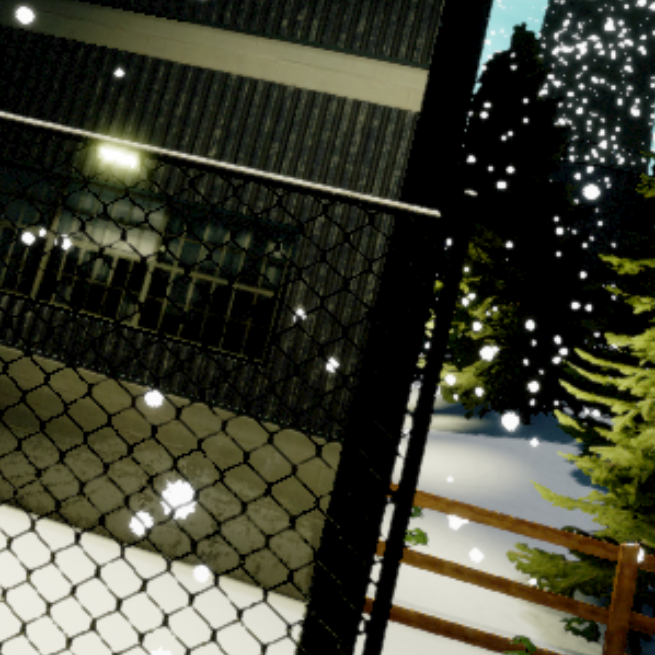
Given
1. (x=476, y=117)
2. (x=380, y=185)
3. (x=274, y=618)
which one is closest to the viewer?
(x=274, y=618)

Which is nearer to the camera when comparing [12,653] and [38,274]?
[12,653]

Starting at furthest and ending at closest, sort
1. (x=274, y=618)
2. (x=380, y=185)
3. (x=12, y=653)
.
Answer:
(x=380, y=185) → (x=274, y=618) → (x=12, y=653)

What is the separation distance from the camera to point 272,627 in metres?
6.69

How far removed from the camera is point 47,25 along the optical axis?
291 inches

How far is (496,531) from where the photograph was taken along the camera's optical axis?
41.7 ft

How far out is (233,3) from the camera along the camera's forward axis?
7335mm

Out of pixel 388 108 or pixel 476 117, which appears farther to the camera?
pixel 476 117

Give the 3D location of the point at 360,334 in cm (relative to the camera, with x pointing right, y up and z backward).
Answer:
(31, 0, -734)

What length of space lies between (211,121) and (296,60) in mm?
1164

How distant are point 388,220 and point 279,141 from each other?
4.74 feet

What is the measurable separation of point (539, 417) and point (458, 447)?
756cm

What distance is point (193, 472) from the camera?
24.2 feet

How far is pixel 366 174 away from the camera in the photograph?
24.0 feet

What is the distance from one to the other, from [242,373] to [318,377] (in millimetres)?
786

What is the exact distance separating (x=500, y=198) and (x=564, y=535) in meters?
16.7

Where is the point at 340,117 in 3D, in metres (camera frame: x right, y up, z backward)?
(0.14, 2.29, -7.32)

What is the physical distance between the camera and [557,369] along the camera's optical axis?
69.7 ft

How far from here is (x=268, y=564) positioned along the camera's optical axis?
7.38m

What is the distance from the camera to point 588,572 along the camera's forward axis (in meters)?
9.63

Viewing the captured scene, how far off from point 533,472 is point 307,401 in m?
10.6

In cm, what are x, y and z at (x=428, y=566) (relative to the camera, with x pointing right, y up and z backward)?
(94, -223, -760)

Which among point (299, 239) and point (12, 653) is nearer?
point (12, 653)
